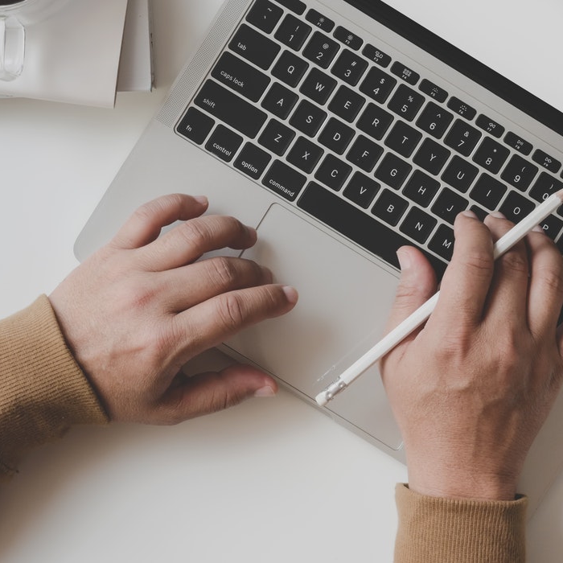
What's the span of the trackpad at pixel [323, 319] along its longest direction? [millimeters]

141 mm.

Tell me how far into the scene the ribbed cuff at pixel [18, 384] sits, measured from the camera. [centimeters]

47.6 cm.

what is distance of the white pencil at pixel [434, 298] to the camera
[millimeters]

487 mm.

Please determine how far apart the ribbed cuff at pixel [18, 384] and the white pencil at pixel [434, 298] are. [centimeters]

21.6 cm.

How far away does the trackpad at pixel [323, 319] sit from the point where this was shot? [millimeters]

503 mm.

